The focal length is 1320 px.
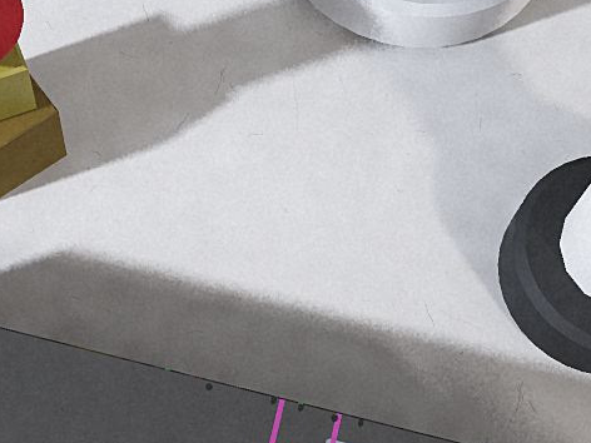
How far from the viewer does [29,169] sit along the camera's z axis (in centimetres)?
54.5

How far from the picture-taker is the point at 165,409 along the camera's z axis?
46.6cm

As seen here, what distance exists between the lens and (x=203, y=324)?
1.760 ft

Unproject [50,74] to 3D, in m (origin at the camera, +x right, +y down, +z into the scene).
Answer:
(-0.107, -0.064, 0.572)

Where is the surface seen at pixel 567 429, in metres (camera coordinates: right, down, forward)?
(0.108, 0.083, 0.533)

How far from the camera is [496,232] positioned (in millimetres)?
562

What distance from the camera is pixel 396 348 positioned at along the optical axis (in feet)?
1.770

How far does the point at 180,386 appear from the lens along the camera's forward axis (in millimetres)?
469

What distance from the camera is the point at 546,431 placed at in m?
0.532

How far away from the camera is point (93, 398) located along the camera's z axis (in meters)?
0.465

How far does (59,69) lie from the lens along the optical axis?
0.574 metres
